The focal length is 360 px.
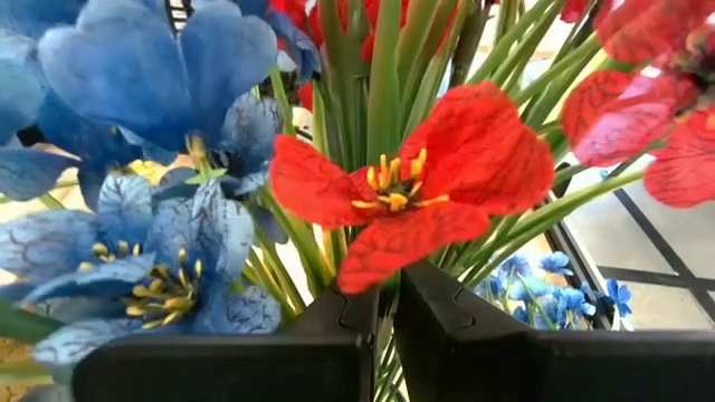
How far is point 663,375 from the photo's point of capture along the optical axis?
1.38 inches

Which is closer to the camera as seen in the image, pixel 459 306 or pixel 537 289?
pixel 459 306

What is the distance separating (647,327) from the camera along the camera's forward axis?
1.400 meters

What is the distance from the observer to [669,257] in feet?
5.331

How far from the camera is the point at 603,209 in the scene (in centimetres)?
189.6

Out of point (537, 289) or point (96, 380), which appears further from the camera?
point (537, 289)

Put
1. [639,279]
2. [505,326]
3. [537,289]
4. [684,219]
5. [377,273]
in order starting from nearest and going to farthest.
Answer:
[505,326] < [377,273] < [537,289] < [639,279] < [684,219]

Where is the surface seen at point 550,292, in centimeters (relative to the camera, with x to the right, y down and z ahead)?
(16.5, 8.0, 30.2)

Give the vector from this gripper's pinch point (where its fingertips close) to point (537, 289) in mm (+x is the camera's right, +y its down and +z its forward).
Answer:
(144, 60, 195)

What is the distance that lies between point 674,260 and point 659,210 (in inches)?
15.64

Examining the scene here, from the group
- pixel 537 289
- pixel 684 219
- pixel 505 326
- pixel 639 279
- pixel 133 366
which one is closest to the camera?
pixel 133 366

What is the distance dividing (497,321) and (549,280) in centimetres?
34.8

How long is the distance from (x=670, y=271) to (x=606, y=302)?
5.582ft

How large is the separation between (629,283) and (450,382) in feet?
6.129

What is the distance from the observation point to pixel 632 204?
1.941 m

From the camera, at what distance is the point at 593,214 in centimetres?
185.9

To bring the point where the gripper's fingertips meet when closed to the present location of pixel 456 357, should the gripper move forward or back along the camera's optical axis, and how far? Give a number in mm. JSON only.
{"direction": "back", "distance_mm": 54}

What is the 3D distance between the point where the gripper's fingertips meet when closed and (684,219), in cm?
242.1

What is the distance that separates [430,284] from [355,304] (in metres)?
0.018

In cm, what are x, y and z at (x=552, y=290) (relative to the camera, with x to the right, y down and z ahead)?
(16.7, 7.9, 30.3)

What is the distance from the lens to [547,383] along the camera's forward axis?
3.5cm

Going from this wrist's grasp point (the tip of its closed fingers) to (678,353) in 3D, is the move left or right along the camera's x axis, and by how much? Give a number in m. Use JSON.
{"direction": "right", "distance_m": 0.020}

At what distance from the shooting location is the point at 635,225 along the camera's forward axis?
180.4 cm

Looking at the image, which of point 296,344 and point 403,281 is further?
point 403,281

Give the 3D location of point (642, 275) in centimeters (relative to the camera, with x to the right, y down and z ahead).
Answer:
(123.9, 33.5, 153.7)

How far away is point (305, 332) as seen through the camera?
0.188ft

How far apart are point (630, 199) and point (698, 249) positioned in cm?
39.4
